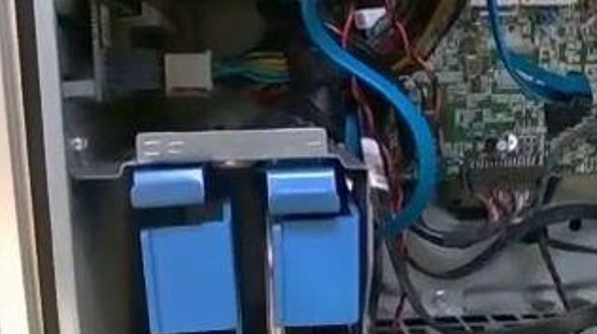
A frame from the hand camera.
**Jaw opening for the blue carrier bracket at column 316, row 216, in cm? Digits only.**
2.1

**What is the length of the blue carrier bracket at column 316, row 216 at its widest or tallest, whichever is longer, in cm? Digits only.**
3.9

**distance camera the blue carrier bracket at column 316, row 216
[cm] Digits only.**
17.8

